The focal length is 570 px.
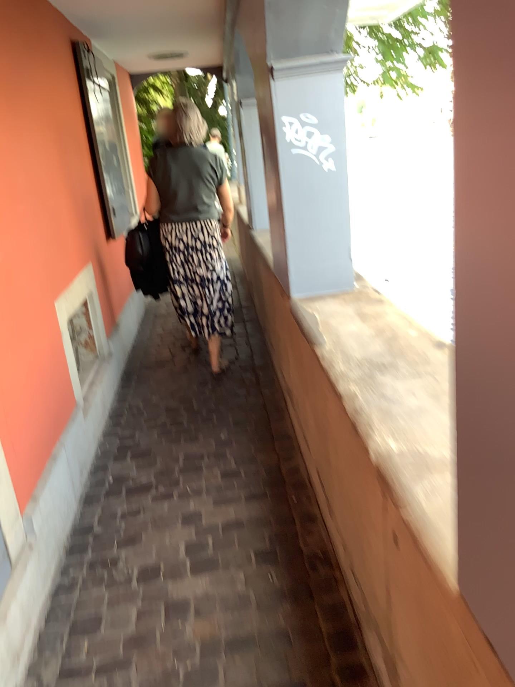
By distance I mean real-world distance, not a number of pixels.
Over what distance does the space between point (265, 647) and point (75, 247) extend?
2160 mm

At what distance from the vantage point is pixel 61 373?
2473mm

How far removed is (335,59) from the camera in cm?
214

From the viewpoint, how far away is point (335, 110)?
2.21 m

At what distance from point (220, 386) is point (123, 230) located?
1.39 m

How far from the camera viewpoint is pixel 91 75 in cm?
380

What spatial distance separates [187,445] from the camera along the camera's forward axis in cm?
284

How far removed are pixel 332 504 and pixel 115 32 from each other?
151 inches

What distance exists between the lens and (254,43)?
7.21 feet

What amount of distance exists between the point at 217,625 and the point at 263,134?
182 cm

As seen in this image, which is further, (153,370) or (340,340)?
(153,370)

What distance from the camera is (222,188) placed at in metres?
3.56

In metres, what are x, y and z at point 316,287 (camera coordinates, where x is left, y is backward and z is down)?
(-0.26, -2.47, -0.21)

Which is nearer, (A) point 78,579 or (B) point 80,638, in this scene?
(B) point 80,638

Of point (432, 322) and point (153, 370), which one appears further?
point (153, 370)

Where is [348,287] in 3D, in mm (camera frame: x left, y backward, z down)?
(-405, -2510, -214)

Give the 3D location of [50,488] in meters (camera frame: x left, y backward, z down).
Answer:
(0.75, -2.09, 0.56)

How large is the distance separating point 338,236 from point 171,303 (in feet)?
5.32

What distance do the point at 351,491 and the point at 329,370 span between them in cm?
36

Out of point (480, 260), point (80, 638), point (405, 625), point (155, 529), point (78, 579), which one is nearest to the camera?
point (480, 260)

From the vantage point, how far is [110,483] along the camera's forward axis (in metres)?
2.57

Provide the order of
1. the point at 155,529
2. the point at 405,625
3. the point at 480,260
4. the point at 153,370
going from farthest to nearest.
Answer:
1. the point at 153,370
2. the point at 155,529
3. the point at 405,625
4. the point at 480,260

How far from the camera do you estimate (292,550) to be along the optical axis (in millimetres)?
2049
